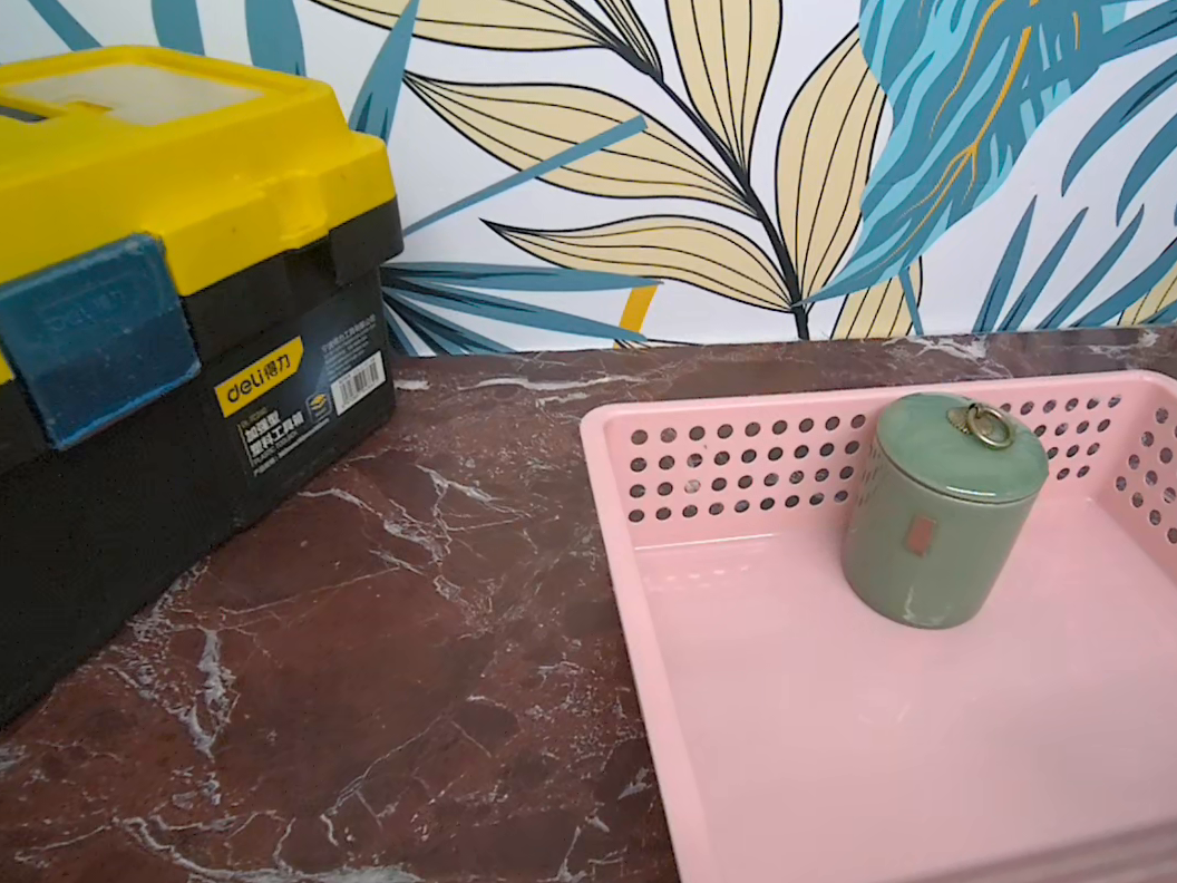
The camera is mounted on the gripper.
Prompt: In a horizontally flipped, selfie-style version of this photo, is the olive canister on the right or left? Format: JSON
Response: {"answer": "left"}

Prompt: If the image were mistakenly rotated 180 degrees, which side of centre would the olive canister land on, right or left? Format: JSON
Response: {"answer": "left"}

